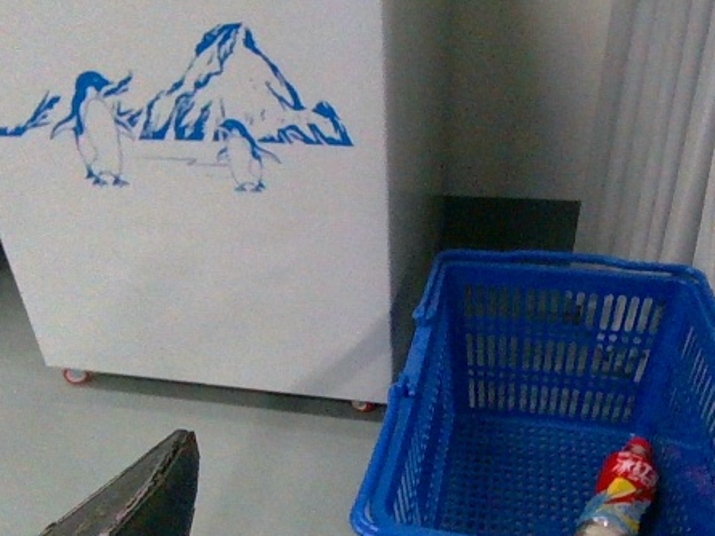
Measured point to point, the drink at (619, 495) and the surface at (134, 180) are 62cm apart.
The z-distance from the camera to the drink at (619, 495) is 63cm.
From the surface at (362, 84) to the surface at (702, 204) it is 44cm.
